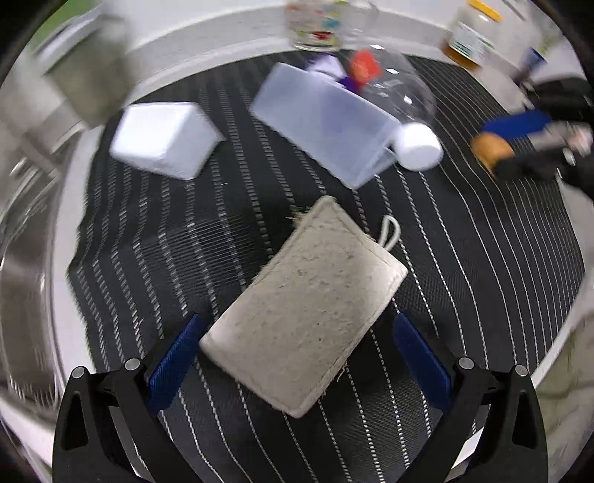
Q: Does the spot at pixel (x=452, y=135) lie beyond 10 centimetres of the camera?
A: Yes
Q: Can you tell how far the sponge @ (x=304, y=315) is from the camera, in cm? A rough figure will do.
A: 10 centimetres
Q: Which is closest to the camera between the spot at pixel (x=199, y=83) and the spot at pixel (x=411, y=418)?
A: The spot at pixel (x=411, y=418)
